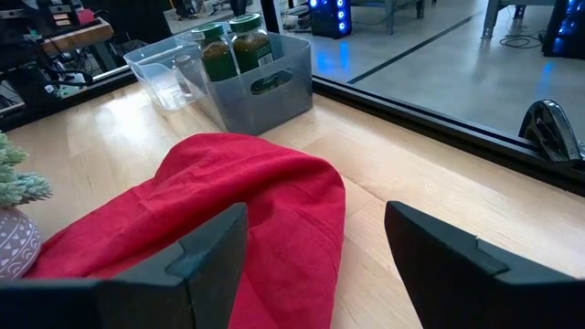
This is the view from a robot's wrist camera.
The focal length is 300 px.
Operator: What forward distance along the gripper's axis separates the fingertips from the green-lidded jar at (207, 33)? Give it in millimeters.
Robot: approximately 357 millimeters
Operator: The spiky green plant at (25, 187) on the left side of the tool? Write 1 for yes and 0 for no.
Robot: 1
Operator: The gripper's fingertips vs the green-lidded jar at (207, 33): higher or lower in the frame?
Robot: lower
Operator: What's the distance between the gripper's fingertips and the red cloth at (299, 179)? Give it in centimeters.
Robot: approximately 10.8 centimeters
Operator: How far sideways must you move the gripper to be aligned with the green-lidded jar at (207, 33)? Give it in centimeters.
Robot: left: 12.9 centimeters
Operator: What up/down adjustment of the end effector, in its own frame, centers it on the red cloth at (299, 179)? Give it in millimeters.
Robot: down: 30 millimeters
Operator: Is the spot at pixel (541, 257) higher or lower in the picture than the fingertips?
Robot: lower
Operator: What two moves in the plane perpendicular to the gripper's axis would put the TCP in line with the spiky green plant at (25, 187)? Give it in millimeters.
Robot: left: 230 millimeters; down: 46 millimeters
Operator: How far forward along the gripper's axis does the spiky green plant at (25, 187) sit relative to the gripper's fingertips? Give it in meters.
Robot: approximately 0.123 meters
